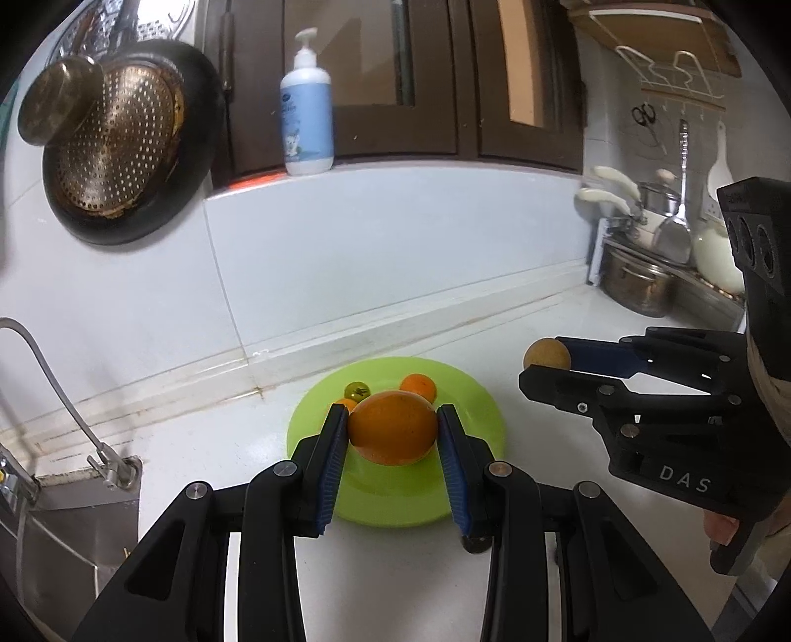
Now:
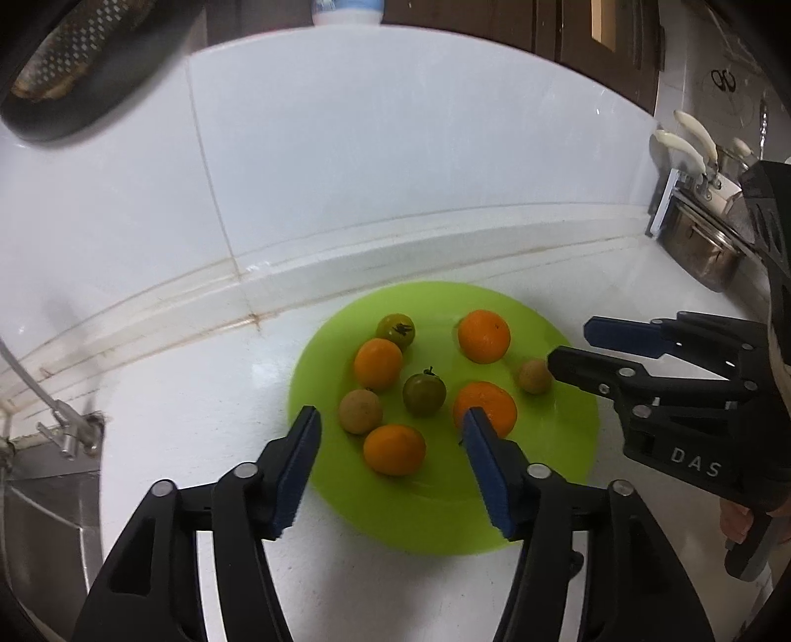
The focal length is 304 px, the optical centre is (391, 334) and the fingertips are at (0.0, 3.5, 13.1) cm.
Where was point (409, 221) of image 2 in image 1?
[364, 315]
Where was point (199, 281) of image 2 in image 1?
[217, 362]
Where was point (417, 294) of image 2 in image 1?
[373, 368]
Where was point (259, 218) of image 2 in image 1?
[259, 319]
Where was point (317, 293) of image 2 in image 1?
[302, 371]
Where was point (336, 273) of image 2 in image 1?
[314, 357]
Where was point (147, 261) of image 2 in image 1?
[178, 346]
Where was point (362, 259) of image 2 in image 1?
[332, 345]
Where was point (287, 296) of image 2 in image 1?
[281, 374]
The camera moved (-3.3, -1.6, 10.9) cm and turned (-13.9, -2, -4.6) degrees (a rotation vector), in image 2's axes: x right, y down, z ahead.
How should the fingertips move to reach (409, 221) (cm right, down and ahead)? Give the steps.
Match in image 1: (364, 315)
Lens distortion: small
Without the rotation = (364, 315) rotated by (13.9, 2, 4.6) degrees = (378, 237)
Shift in x = 378 − 409 = -31 px
Pixels from centre = 378 − 391 = -13 px
Depth = (focal length × move right − pixels from centre × move ahead) / shift = (304 × (-3.3) − (-13) × 10.9) / (-31) = (-1003.2 − (-141.7)) / (-31) = -861.5 / (-31) = 27.8 cm
Right of the camera ≈ 1.6 cm
Down from the camera ≈ -10.9 cm
Offset = (right, down, depth) − fingertips = (1.6, -10.9, 27.8) − (0.0, 3.5, 13.1) = (1.6, -14.4, 14.7) cm
Between the fingers? no
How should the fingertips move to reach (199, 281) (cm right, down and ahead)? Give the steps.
Match in image 1: (217, 362)
Lens distortion: noticeable, but triangulation still works here
Without the rotation = (217, 362) rotated by (13.9, 2, 4.6) degrees = (230, 274)
Shift in x = 230 − 199 = 31 px
Pixels from centre = 230 − 391 = -161 px
Depth = (focal length × move right − pixels from centre × move ahead) / shift = (304 × (-3.3) − (-161) × 10.9) / 31 = (-1003.2 − (-1754.9)) / 31 = 751.7 / 31 = 24.2 cm
Right of the camera ≈ -18.1 cm
Down from the camera ≈ -5.0 cm
Offset = (right, down, depth) − fingertips = (-18.1, -5.0, 24.2) − (0.0, 3.5, 13.1) = (-18.1, -8.5, 11.1) cm
Between the fingers? no
